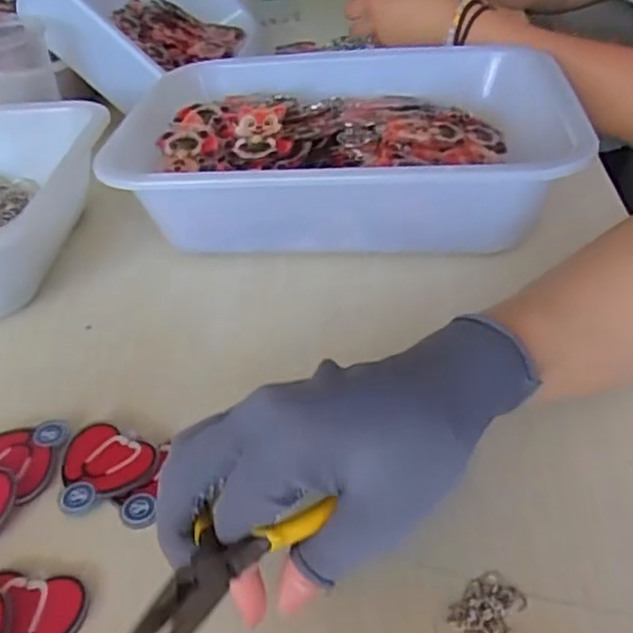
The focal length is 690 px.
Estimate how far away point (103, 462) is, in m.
0.349
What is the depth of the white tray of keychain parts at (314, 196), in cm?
54.1
